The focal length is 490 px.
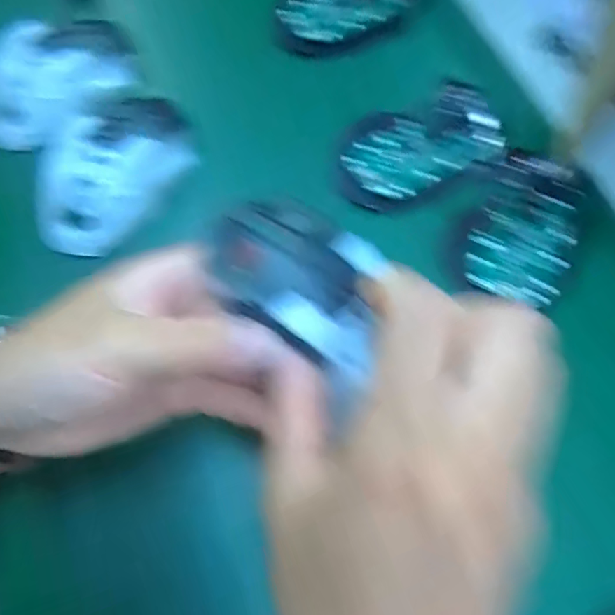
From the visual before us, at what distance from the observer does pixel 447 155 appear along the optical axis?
0.316 meters

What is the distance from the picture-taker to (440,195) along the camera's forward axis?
312 mm

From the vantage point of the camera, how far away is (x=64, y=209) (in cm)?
29.7

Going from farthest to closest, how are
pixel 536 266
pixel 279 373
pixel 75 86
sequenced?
pixel 75 86 > pixel 536 266 > pixel 279 373

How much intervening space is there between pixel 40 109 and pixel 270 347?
9.97 inches

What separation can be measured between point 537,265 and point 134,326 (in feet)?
0.756

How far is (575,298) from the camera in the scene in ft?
0.915

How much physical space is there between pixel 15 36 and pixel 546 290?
36.9cm

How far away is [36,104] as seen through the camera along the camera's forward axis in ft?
1.034

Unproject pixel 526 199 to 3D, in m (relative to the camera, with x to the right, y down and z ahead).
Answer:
(0.136, -0.067, 0.305)

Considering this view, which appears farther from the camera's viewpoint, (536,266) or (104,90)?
(104,90)

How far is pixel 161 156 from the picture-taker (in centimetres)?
29.9

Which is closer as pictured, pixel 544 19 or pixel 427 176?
pixel 427 176

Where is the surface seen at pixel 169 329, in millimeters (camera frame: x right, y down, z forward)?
(-47, 7, 167)

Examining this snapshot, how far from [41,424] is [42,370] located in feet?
0.085

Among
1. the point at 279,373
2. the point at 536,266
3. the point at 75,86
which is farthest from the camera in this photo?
the point at 75,86

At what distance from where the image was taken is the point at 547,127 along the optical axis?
1.026 ft

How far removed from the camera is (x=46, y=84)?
1.033 ft

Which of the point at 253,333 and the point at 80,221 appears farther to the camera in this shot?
the point at 80,221

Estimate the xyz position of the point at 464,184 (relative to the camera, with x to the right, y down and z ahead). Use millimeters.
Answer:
(100, -78, 312)

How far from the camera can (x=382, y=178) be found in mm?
312

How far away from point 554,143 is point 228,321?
25.2cm

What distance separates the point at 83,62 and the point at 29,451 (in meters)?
0.250
